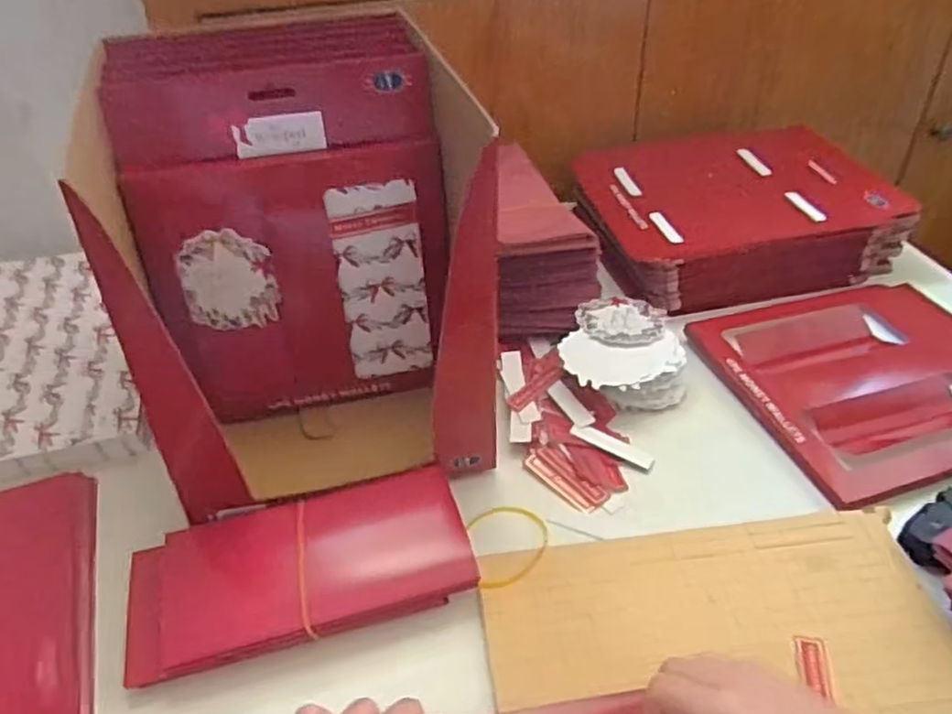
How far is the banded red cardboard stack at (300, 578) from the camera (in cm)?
42.5
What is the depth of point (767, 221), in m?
0.683
